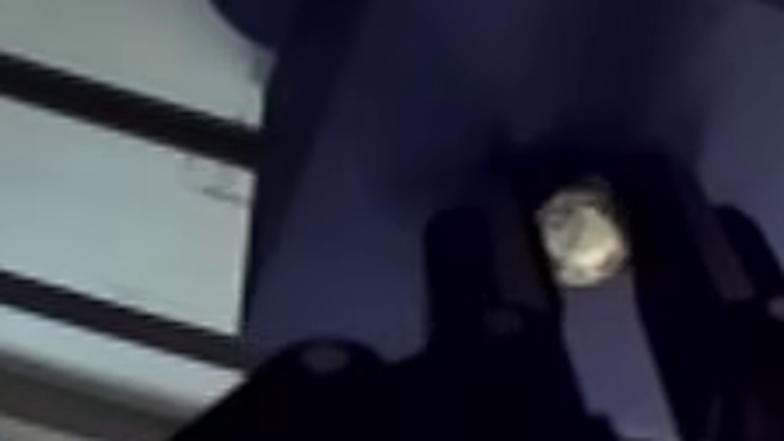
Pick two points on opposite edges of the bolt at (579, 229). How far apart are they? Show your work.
Actual size ≈ 1.4 cm
Edges: (565, 191), (601, 286)
Size in pixels = √((601 − 565)² + (286 − 191)²) = 102 px
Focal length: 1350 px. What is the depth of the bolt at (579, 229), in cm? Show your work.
Depth = focal length × actual size ÷ size in pixels = 1350 × 1.4 ÷ 102 = 18.5 cm
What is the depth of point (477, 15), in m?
0.167
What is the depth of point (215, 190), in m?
0.265
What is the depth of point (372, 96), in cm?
17.2
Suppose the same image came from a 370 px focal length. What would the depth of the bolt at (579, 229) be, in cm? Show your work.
Depth = focal length × actual size ÷ size in pixels = 370 × 1.4 ÷ 102 = 5.1 cm
